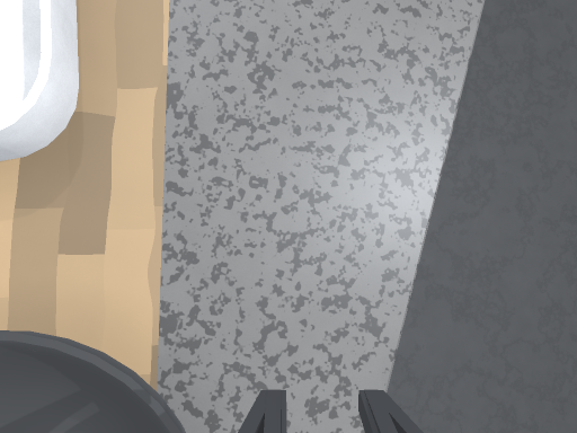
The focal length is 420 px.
- distance from camera to pixel column 23, row 262: 21.5 centimeters
- pixel column 358, row 379 z-depth: 23.7 centimeters
- pixel column 21, row 186 range from camera: 21.9 centimeters
